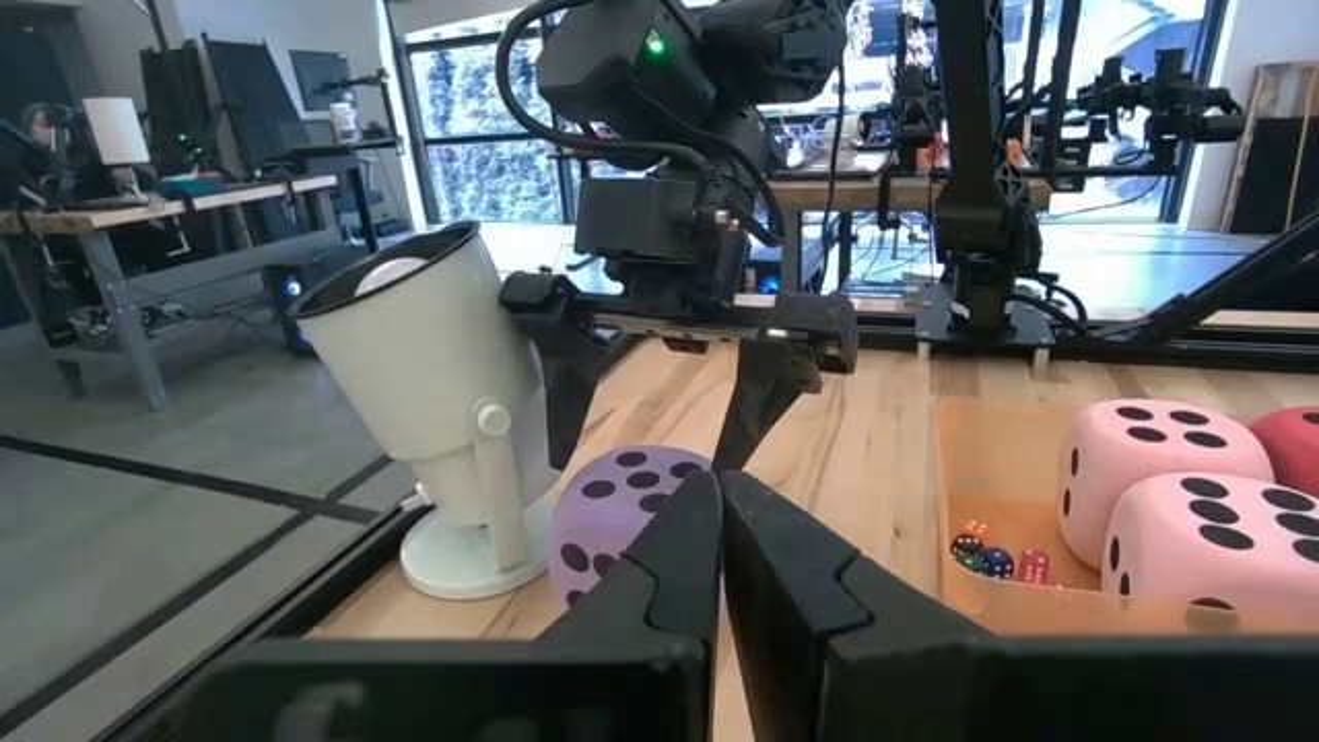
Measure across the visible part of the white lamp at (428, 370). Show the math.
True span ≈ 21.0 cm
Edges: (378, 255), (522, 583)
Span in pixels = √((522 − 378)² + (583 − 255)²) = 358 px
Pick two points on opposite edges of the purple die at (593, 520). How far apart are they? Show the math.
True span ≈ 8.7 cm
Edges: (548, 567), (664, 447)
Span in pixels = √((664 − 548)² + (567 − 447)²) = 167 px
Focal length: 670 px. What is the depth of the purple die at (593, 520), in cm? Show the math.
Distance = focal length × true span ÷ span in pixels = 670 × 8.7 ÷ 167 = 34.9 cm
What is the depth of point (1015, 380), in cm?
61.4
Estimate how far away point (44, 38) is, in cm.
349.7
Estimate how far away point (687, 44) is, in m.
0.31
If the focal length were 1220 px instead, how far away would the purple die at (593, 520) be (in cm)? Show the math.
Distance = focal length × true span ÷ span in pixels = 1220 × 8.7 ÷ 167 = 63.6 cm
